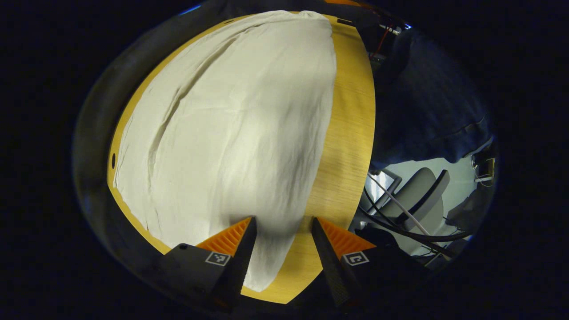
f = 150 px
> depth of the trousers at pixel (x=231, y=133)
Maybe 145 mm.
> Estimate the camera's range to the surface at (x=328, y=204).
I'd say 138 mm.
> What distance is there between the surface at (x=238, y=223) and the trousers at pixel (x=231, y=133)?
About 106 mm, straight-line.
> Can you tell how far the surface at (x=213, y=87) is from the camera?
153 mm.
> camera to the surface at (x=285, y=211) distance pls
Somewhere near 136 mm.
